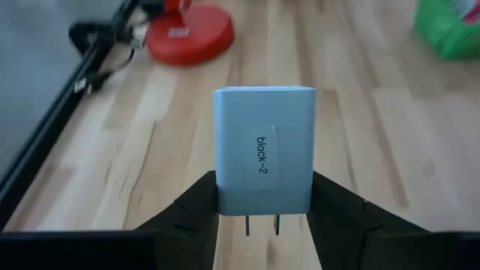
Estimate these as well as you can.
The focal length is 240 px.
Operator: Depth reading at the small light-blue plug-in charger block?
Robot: Approximately 0.082 m
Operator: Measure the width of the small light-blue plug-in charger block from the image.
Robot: Approximately 0.034 m
